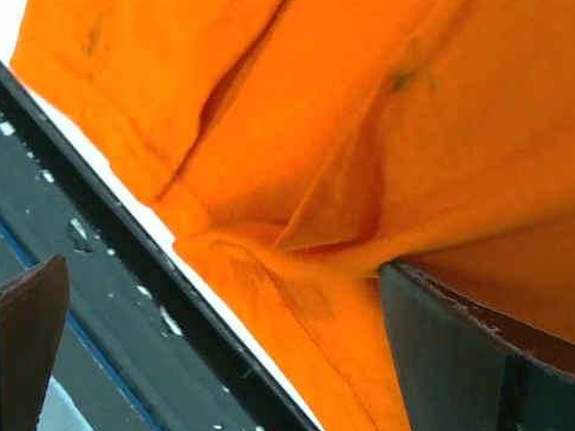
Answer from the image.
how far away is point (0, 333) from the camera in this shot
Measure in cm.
9.9
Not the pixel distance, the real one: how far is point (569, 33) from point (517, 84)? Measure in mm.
14
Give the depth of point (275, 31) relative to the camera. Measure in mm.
148
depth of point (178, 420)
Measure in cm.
24.3
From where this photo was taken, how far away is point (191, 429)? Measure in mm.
239
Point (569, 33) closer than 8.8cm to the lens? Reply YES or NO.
NO
